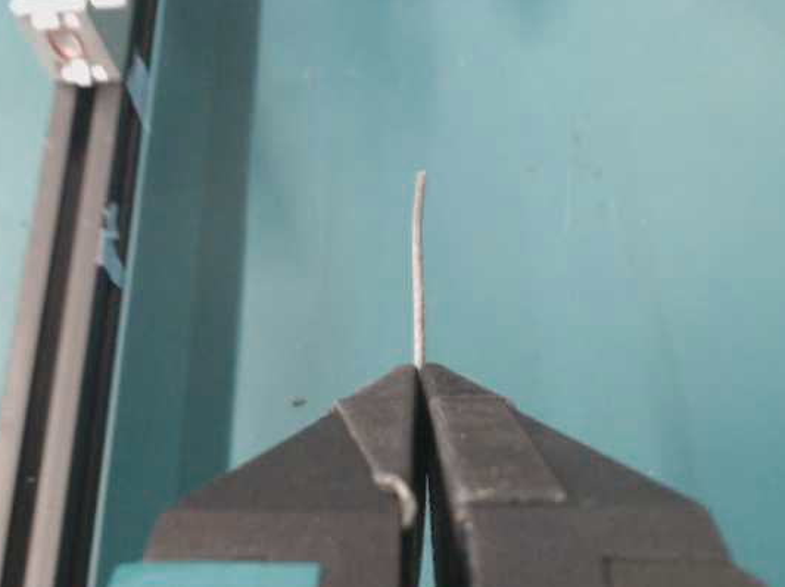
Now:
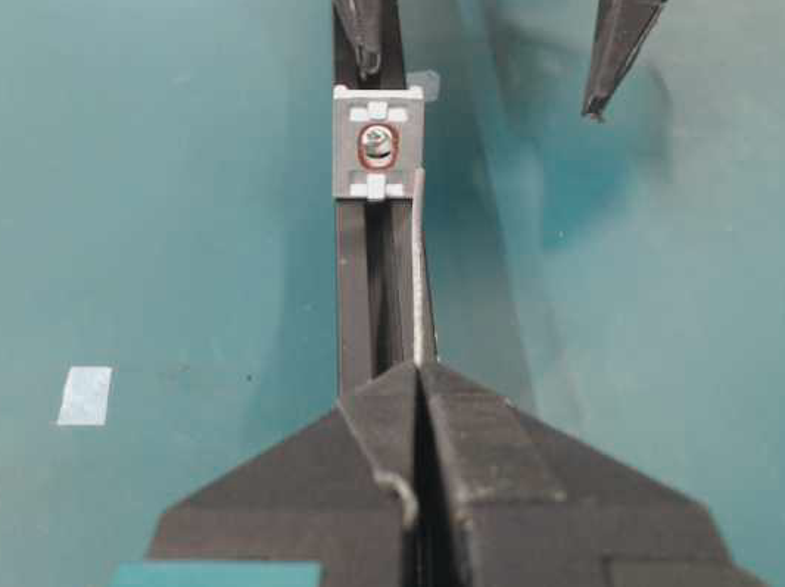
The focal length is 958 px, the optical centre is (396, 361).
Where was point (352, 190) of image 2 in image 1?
[63, 74]
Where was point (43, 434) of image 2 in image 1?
out of view
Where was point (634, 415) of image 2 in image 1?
[320, 250]
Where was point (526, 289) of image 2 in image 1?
[261, 132]
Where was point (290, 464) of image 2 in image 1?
on the gripper
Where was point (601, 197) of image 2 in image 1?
[351, 34]
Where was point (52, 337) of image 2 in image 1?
out of view
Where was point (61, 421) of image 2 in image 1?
out of view
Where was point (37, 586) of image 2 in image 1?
out of view
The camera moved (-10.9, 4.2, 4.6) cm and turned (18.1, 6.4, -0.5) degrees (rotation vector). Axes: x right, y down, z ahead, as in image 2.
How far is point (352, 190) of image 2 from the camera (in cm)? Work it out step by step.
In image 1: (63, 74)
Lens distortion: small
Without the rotation = (63, 74) rotated by (-18.1, -6.4, 0.5) degrees = (-44, 376)
Disparity in x = -44 - 352 = -396 px
Pixels from centre = -44 - 396 = -440 px
Depth = (focal length * move right - pixels from centre * move ahead) / disparity = (958 * (-10.9) - (-440) * 4.6) / (-396) = (-10442.2 - (-2024)) / (-396) = -8418.2 / (-396) = 21.3 cm
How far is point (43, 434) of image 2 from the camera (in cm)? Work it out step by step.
In image 1: out of view, so can't triangulate
Depth ~ 21.5 cm
